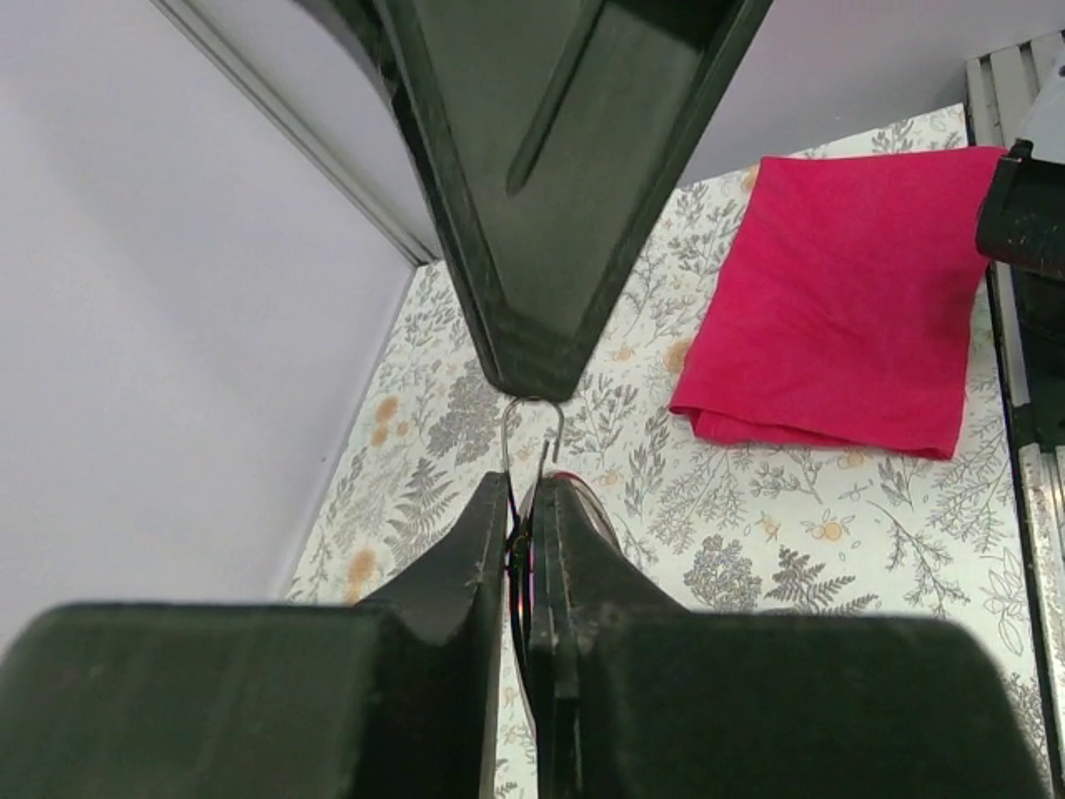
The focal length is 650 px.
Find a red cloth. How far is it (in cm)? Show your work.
Location: (834, 337)
Edges: (720, 277), (970, 310)
Apparent span = sqrt((970 - 720)^2 + (310 - 277)^2) = 252 px
Actual span ≈ 21.0 cm
Depth = focal length * actual span / apparent span = 650 * 21.0 / 252 = 54.2 cm
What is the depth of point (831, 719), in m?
0.030
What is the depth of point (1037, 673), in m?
0.358
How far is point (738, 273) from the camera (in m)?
0.608
